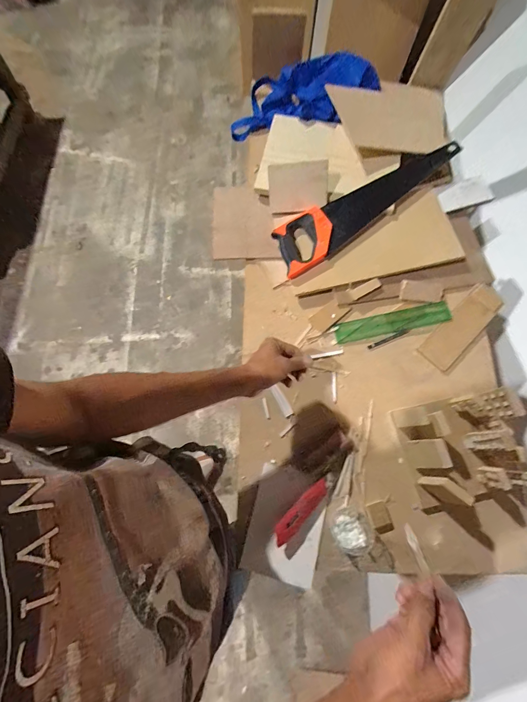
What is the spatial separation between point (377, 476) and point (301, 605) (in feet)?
3.047

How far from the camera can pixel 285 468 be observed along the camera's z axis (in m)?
0.603

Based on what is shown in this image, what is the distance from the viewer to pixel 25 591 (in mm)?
172

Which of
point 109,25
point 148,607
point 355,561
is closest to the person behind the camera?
point 148,607

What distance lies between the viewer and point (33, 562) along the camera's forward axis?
0.182 meters

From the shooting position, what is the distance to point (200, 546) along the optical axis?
0.343 metres

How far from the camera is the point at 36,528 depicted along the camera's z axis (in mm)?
192

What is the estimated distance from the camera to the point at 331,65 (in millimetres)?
722

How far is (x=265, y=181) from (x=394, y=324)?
0.420 metres

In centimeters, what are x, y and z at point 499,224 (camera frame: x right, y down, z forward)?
(75.7, -40.6, 101.8)

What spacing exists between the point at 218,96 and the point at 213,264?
31.71 inches

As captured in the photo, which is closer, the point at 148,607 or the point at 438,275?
the point at 148,607

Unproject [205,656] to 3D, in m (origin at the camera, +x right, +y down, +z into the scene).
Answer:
(-0.057, 0.302, 0.314)

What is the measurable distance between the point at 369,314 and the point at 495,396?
10.65 inches

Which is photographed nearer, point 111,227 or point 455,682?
point 455,682

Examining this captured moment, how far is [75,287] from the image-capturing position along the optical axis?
1575mm

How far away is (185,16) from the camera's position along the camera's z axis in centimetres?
137.3

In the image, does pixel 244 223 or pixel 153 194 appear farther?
pixel 153 194

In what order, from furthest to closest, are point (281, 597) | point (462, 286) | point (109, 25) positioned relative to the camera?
point (109, 25) > point (281, 597) > point (462, 286)

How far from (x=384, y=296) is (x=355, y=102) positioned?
0.445 m

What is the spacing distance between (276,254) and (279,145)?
0.250 m

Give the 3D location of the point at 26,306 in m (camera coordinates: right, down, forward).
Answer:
(-1.135, -0.215, 1.516)

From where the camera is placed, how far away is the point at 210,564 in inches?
13.68
